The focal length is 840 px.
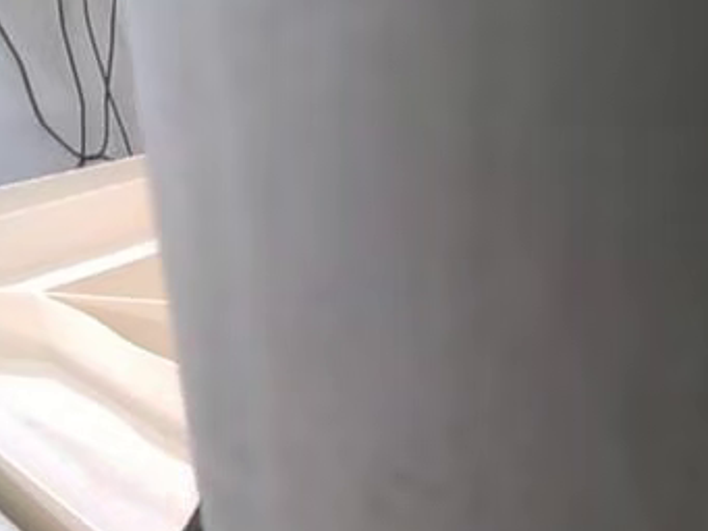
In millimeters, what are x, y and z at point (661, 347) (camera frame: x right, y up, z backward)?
(16, -4, -42)

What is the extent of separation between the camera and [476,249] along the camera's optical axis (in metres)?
0.042

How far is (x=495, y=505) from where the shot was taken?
0.046 m

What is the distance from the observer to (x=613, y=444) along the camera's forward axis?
4.4 cm

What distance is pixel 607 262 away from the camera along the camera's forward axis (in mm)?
41

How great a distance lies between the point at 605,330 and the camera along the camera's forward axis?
0.042 metres

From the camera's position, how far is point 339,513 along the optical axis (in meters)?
0.049

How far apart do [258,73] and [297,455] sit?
21 mm

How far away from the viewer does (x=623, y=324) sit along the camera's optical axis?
0.137 feet

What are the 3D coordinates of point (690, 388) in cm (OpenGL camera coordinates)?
(1.7, -0.6, -4.3)

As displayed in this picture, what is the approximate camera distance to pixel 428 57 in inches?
1.57

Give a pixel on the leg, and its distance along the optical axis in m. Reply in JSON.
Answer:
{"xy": [567, 378], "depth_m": 0.043}
